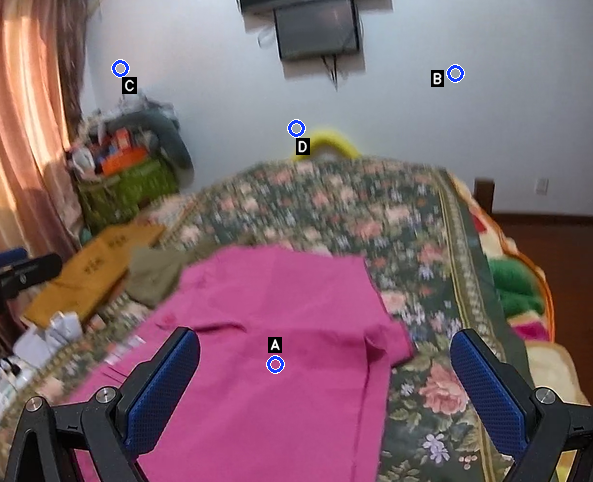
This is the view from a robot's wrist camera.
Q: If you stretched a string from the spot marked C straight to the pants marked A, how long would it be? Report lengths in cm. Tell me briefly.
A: About 224 centimeters apart.
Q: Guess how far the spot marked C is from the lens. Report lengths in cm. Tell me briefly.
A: 159 centimeters, roughly.
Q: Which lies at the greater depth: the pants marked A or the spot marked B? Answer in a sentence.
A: It would be the spot marked B.
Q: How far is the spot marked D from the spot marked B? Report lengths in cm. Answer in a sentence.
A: I'd say 90 centimeters.
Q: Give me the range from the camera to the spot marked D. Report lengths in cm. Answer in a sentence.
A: That's 156 centimeters.
